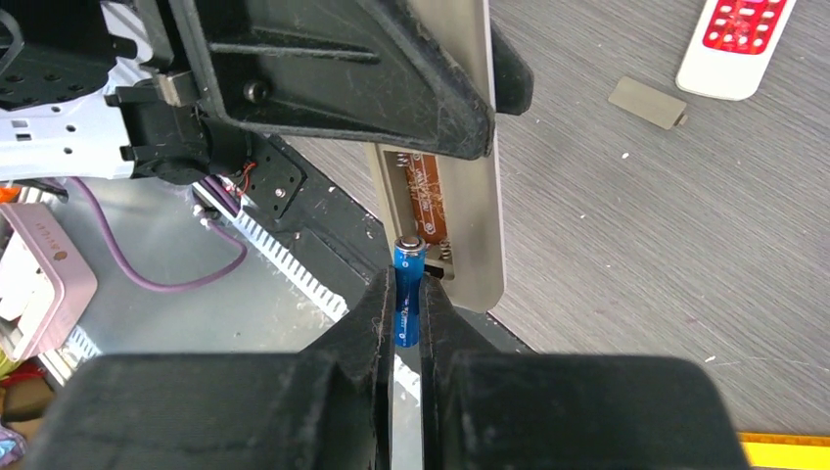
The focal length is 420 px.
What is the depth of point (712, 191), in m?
0.342
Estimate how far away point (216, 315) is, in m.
0.557
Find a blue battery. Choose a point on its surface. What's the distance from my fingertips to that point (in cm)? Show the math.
Where the fingertips would meet: pixel (408, 284), depth ≈ 14.9 cm
Blue battery: pixel (410, 245), depth ≈ 13.7 cm
Ahead = object depth − fingertip depth = 13.7 − 14.9 = -1.2 cm
Right of the fingertips ≈ 0.1 cm
Down from the fingertips ≈ -1.4 cm
Total distance = √(ahead² + right² + down²) = √((-1.2)² + 0.1² + (-1.4)²) = 1.8 cm
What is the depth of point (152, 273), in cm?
59.3
